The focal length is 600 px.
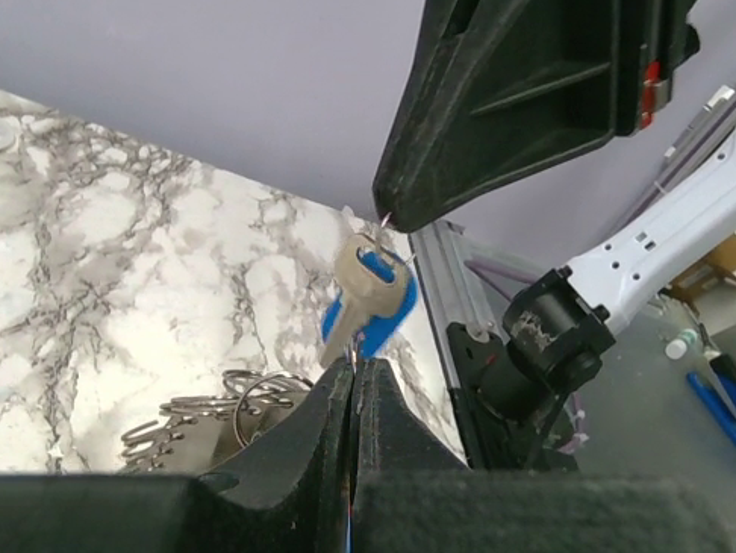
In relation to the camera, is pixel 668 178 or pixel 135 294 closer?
pixel 135 294

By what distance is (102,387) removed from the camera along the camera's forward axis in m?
0.40

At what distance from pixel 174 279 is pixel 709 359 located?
2.480 feet

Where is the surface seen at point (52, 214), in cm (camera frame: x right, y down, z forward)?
(-25.8, -5.0, 49.2)

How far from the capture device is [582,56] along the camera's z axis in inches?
6.97

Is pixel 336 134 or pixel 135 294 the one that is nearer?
pixel 135 294

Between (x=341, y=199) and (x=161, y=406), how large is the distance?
411 millimetres

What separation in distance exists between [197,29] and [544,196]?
1.545 feet

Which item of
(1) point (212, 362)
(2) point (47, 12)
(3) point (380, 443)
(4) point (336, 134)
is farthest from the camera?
(4) point (336, 134)

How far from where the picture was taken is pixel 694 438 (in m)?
0.71

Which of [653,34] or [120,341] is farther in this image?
[120,341]

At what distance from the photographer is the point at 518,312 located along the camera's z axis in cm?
50.3

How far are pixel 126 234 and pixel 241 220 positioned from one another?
12.3 centimetres

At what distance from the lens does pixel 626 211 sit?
826mm

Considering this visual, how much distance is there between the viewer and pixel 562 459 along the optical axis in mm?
560

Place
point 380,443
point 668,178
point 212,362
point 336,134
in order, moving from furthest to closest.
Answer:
1. point 668,178
2. point 336,134
3. point 212,362
4. point 380,443

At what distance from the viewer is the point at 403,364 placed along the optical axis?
56.1 cm

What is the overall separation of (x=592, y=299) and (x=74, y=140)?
49.6 centimetres

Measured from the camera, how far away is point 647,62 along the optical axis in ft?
0.57

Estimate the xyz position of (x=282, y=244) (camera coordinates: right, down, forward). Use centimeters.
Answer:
(-8.7, -3.2, 60.8)

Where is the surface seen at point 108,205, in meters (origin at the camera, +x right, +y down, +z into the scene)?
(-0.229, -0.062, 0.531)

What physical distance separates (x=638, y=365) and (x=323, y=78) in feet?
1.79

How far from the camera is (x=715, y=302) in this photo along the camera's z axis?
255.1cm
